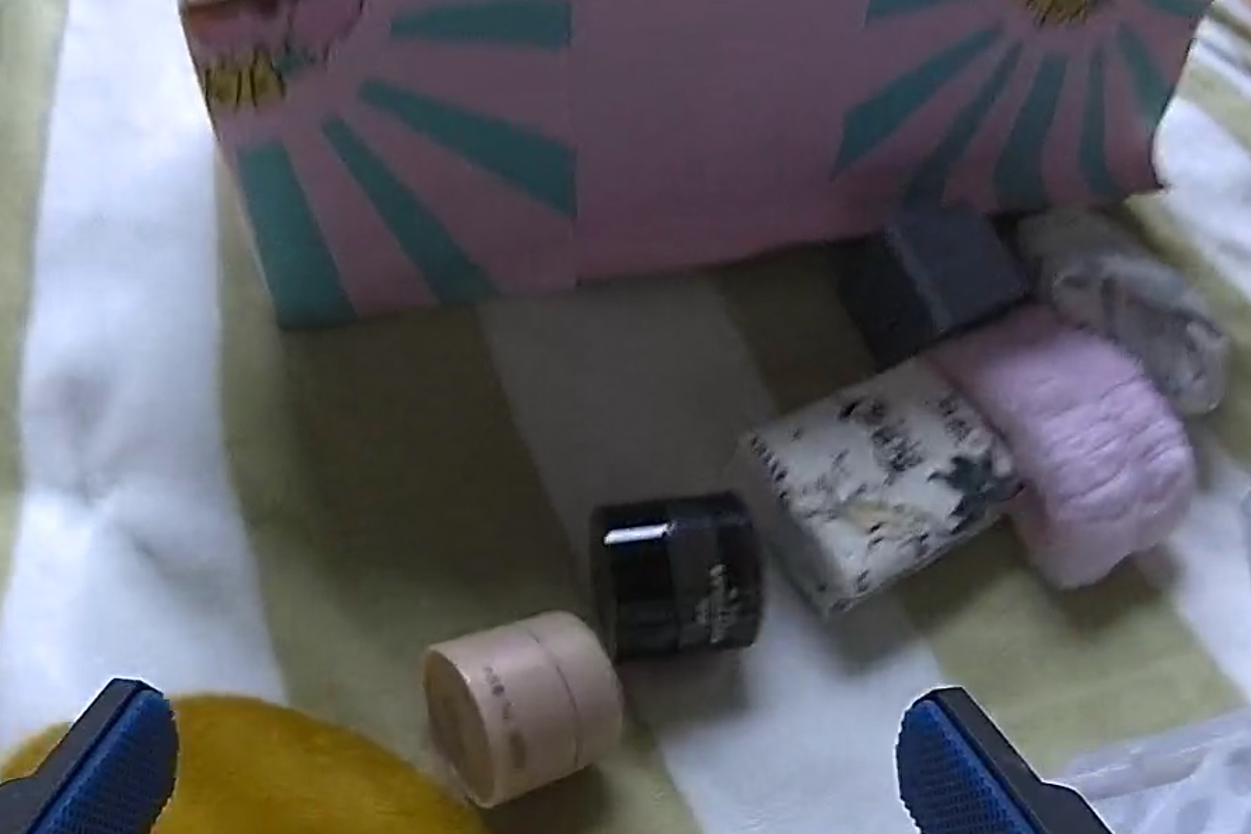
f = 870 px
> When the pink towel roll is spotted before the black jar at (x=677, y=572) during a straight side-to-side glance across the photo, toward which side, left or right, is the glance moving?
Left
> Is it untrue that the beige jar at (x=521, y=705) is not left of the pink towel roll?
Yes
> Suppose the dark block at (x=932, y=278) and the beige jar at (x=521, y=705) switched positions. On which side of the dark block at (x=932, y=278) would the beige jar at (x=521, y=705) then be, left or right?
Right
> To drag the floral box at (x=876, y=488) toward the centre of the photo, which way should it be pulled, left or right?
Left
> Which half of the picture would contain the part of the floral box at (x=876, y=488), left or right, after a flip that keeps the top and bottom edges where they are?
Left
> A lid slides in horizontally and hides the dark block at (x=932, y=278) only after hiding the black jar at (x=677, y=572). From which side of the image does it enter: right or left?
Left
